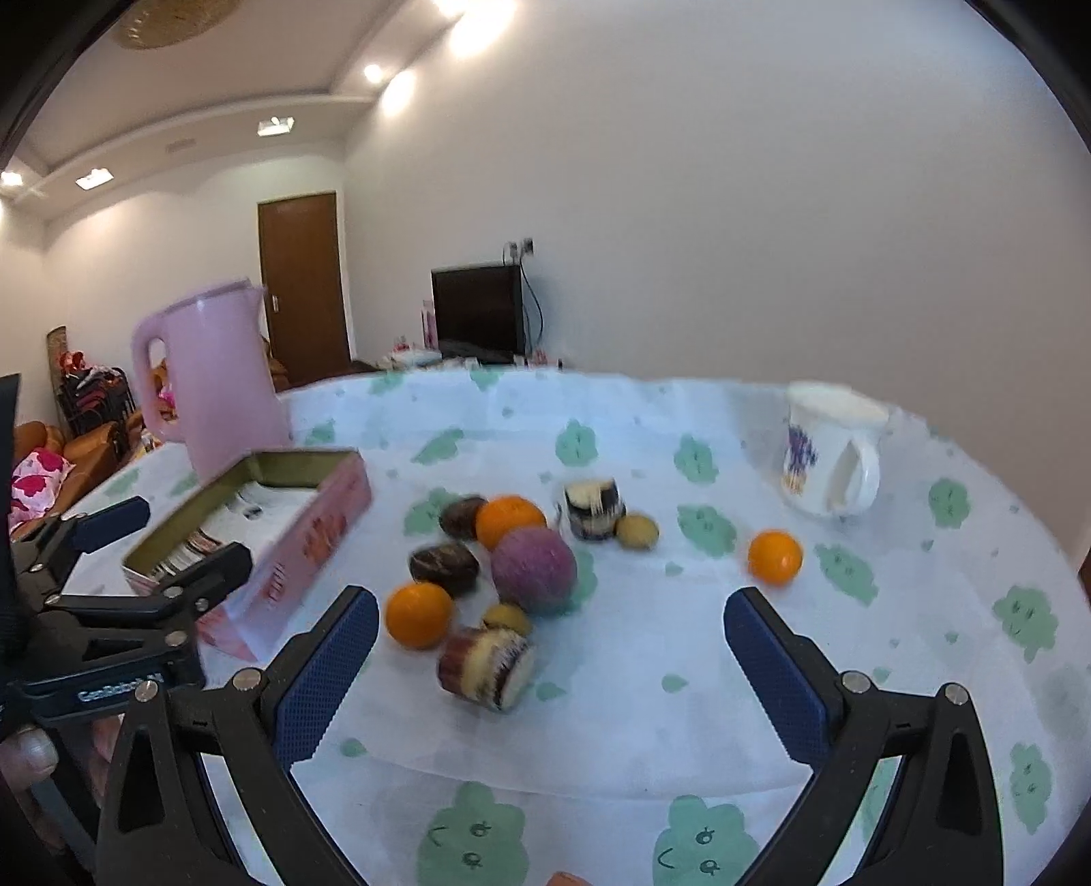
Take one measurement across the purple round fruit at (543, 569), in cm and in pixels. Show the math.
Actual span ≈ 4.7 cm
Endpoints: (491, 580), (576, 563)
Apparent span = √((576 − 491)² + (580 − 563)²) = 87 px
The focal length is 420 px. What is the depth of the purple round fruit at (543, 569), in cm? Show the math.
Distance = focal length × actual span ÷ apparent span = 420 × 4.7 ÷ 87 = 22.7 cm
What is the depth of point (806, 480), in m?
0.307
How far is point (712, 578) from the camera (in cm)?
25.6
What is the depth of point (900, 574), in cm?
22.9
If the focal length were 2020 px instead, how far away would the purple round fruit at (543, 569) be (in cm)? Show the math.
Distance = focal length × actual span ÷ apparent span = 2020 × 4.7 ÷ 87 = 109.1 cm
